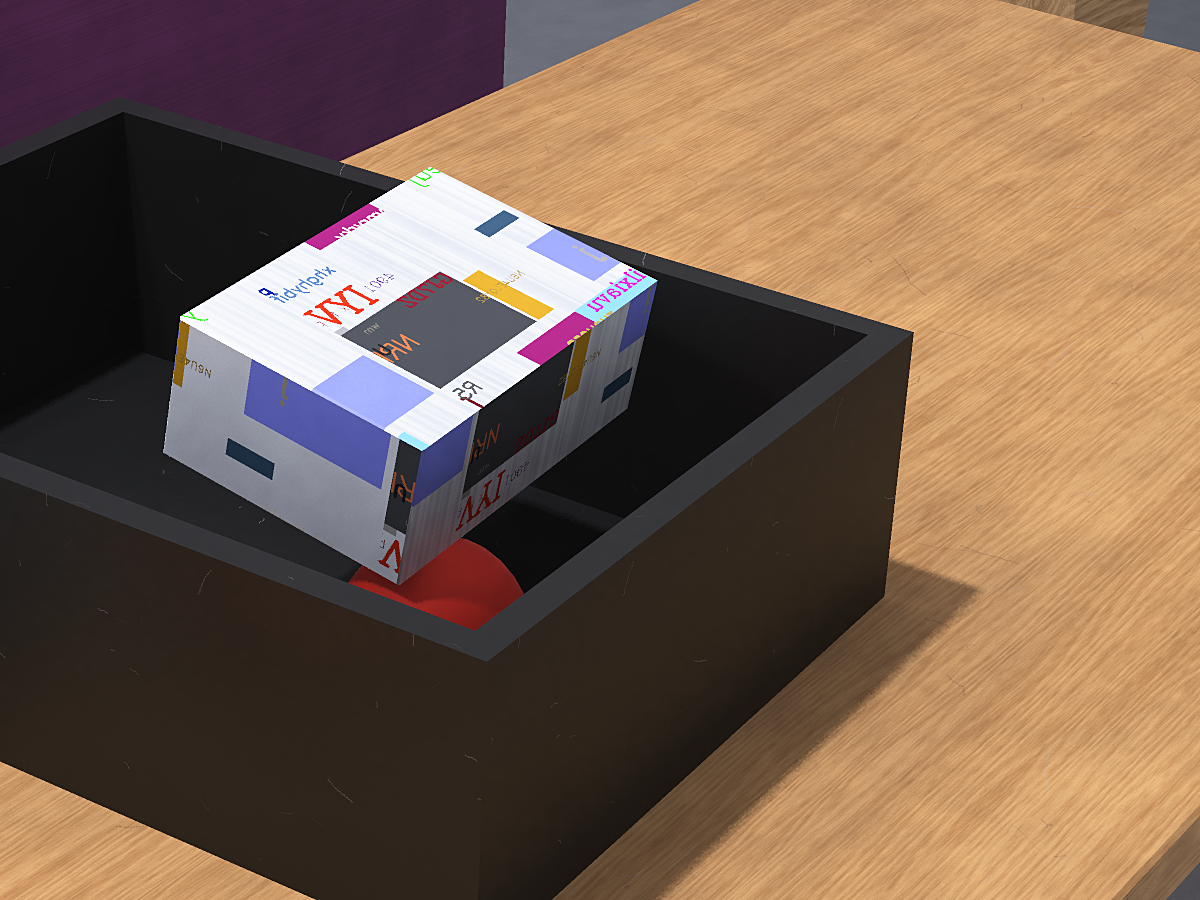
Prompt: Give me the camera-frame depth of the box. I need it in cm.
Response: 103.9 cm

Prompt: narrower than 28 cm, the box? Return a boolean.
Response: true

